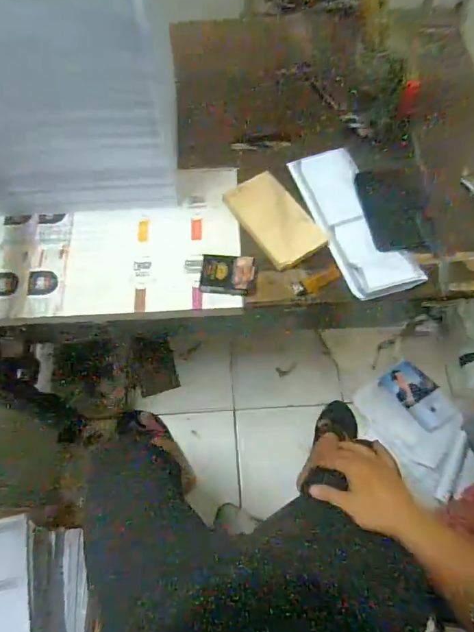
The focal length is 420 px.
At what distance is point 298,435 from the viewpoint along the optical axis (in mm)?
1090

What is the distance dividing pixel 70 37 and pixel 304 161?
16.33 inches

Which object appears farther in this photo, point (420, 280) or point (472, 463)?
point (472, 463)

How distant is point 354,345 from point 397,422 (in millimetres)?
225

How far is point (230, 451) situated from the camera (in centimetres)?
107.9

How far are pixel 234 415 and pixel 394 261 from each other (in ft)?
1.95

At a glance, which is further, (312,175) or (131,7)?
(312,175)

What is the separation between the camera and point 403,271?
0.69m

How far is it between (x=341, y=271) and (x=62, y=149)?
0.52 metres

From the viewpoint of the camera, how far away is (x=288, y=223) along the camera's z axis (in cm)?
71.8

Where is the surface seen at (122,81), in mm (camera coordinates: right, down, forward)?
(-182, -369, 681)

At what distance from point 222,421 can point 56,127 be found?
2.520 feet

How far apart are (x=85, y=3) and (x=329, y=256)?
0.51 metres

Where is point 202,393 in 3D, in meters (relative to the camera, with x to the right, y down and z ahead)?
(-0.096, 0.216, 1.132)

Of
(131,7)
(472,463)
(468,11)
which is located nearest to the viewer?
(131,7)

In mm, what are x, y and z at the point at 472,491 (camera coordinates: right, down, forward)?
(574, 429, 1011)

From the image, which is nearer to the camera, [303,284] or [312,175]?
[303,284]

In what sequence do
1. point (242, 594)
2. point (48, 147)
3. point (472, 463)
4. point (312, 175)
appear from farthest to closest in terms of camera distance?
point (472, 463), point (312, 175), point (48, 147), point (242, 594)

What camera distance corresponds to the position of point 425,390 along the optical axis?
1.08 m

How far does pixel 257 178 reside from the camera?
768 mm

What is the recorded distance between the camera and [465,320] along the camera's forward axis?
3.644 feet

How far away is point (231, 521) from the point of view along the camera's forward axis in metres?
0.94

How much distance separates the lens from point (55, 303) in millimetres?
678
